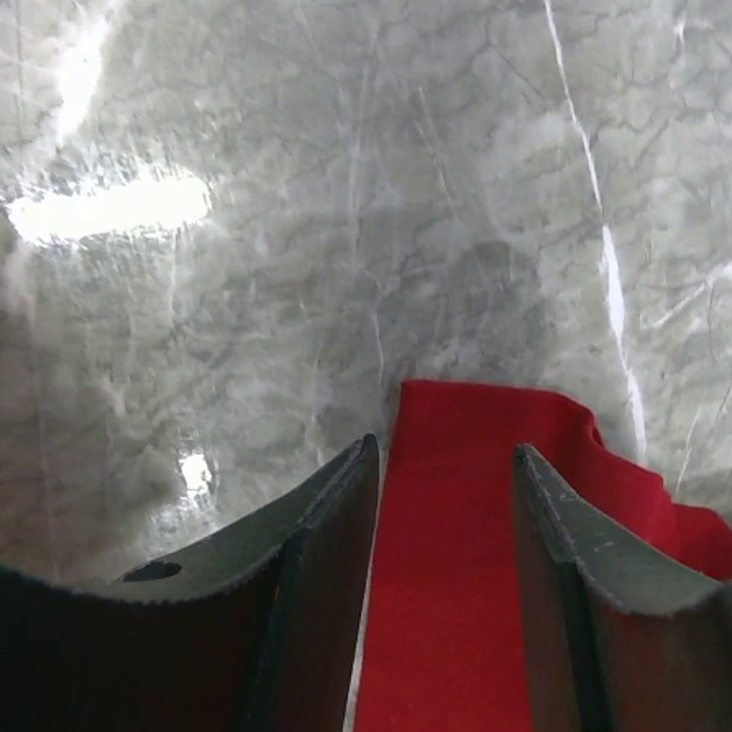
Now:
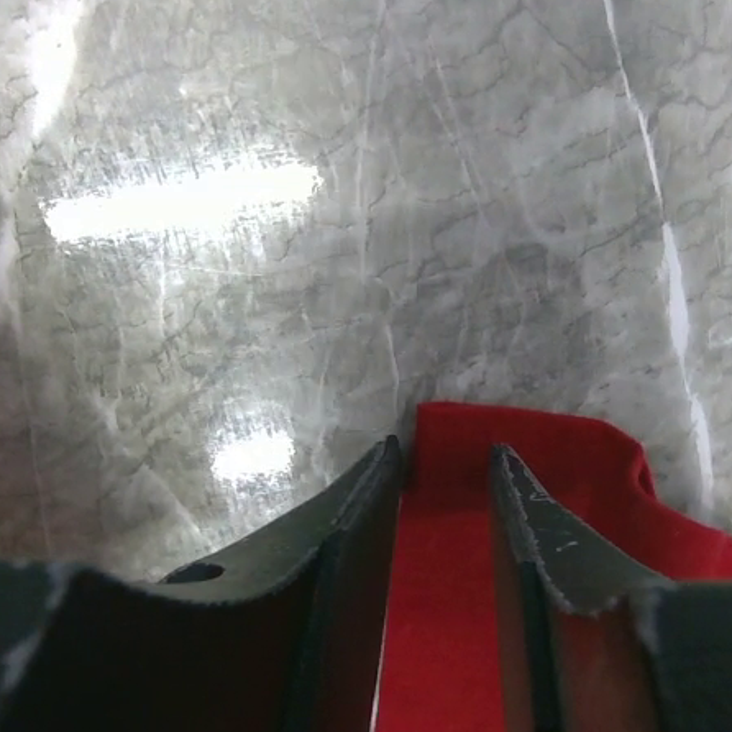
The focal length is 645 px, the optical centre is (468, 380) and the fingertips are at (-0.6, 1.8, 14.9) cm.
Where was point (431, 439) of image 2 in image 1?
[412, 413]
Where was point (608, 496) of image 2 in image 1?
[567, 460]
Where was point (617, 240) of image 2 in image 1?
[566, 239]
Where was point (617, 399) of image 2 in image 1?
[568, 375]
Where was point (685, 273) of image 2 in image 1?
[620, 266]
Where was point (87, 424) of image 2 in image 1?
[96, 408]
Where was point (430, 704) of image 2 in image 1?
[408, 658]
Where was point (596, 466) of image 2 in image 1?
[556, 434]
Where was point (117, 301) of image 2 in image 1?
[129, 292]
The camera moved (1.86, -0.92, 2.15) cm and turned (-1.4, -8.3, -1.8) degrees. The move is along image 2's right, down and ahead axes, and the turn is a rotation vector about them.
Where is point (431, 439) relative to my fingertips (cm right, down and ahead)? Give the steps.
In image 1: (412, 413)
Lens distortion: small
With the camera's turn undone = (412, 413) rotated by (1.4, 8.3, 1.8) degrees = (505, 397)
Disparity in x = 505 - 431 = 74 px
Pixels from centre = 505 - 468 = 37 px
Depth = (focal length * move right - pixels from centre * move ahead) / disparity = (645 * 1.86 - 37 * 2.15) / 74 = (1199.7 - 79.55) / 74 = 1120.15 / 74 = 15.1 cm
Right of the camera = (x - centre x) * depth / focal length = (431 - 468) * 15.1 / 645 = -0.9 cm
Down from the camera = (y - centre y) * depth / focal length = (439 - 380) * 15.1 / 645 = 1.4 cm
From the fingertips = (right, down, depth) - fingertips = (-0.9, 1.4, 15.1) - (-0.6, 1.8, 14.9) = (-0.3, -0.4, 0.2) cm
If I closed now, would that point be between the fingertips? yes
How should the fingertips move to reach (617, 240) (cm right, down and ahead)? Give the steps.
In image 1: (566, 239)
Lens distortion: small
With the camera's turn undone = (566, 239) rotated by (1.4, 8.3, 1.8) degrees = (670, 222)
Disparity in x = 670 - 617 = 53 px
Pixels from centre = 670 - 468 = 202 px
Depth = (focal length * move right - pixels from centre * move ahead) / disparity = (645 * 1.86 - 202 * 2.15) / 53 = (1199.7 - 434.3) / 53 = 765.4 / 53 = 14.4 cm
Right of the camera = (x - centre x) * depth / focal length = (617 - 468) * 14.4 / 645 = 3.3 cm
Down from the camera = (y - centre y) * depth / focal length = (240 - 380) * 14.4 / 645 = -3.1 cm
From the fingertips = (right, down, depth) - fingertips = (3.3, -3.1, 14.4) - (-0.6, 1.8, 14.9) = (3.9, -4.9, -0.5) cm
If I closed now, would that point be between the fingertips? no
